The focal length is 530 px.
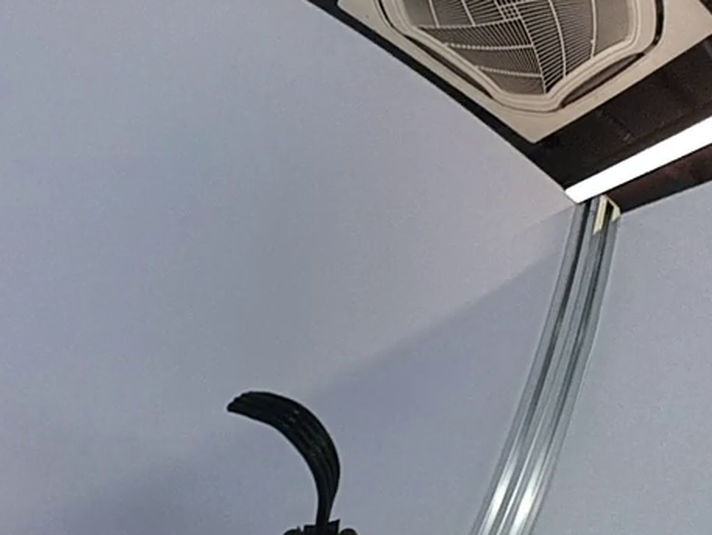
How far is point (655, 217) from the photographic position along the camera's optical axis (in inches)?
15.58

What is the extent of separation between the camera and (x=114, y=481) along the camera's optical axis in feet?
0.864

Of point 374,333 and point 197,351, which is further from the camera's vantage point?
point 374,333

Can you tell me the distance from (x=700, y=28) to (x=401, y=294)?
148.9 centimetres

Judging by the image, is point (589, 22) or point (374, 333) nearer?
point (374, 333)

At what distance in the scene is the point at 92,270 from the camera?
0.282 m

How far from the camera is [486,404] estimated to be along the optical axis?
374mm

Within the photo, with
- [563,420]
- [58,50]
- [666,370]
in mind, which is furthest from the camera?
[563,420]

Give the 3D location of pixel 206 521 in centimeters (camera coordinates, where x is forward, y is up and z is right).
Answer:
(27.9, -15.0, -8.6)

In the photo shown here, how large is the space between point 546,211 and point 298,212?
0.726 feet

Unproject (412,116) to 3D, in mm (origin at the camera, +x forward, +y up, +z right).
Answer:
(394, 115, 44)

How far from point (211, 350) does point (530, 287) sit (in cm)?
25.3

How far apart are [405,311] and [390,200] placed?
78 mm

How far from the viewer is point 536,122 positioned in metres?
1.871

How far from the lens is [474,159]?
411 mm

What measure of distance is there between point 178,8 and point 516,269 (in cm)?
32.1

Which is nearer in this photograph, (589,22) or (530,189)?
(530,189)

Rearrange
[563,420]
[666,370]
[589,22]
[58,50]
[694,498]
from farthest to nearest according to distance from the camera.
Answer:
[589,22] → [563,420] → [666,370] → [58,50] → [694,498]

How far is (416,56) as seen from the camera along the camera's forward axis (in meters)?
1.812

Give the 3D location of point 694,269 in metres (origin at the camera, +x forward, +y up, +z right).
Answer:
(0.332, 0.000, 0.245)

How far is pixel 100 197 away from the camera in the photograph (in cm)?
29.1

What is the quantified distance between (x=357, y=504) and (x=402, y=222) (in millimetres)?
193

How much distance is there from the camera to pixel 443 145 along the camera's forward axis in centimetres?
40.0
